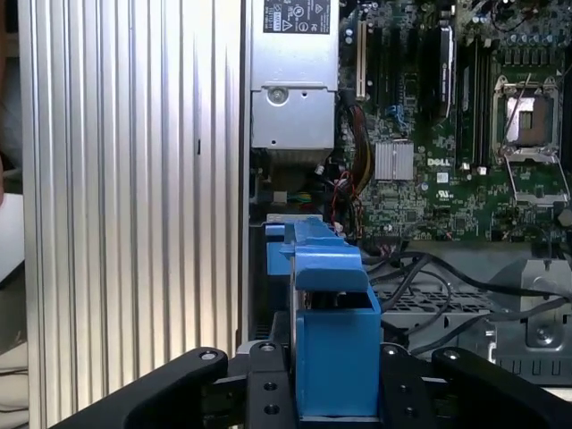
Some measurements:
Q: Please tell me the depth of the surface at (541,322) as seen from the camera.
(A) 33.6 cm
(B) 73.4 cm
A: (A) 33.6 cm
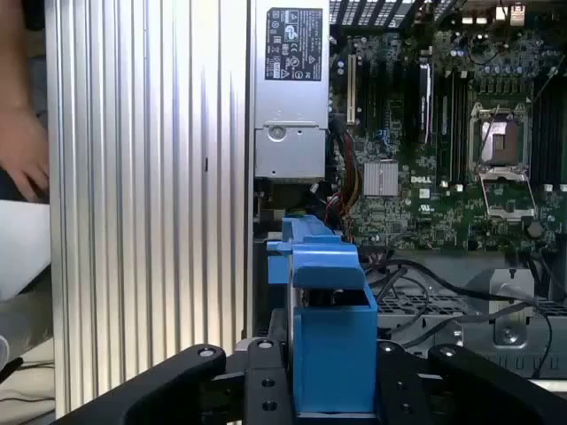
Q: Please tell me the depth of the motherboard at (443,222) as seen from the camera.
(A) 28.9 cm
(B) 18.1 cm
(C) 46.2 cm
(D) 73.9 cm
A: (C) 46.2 cm
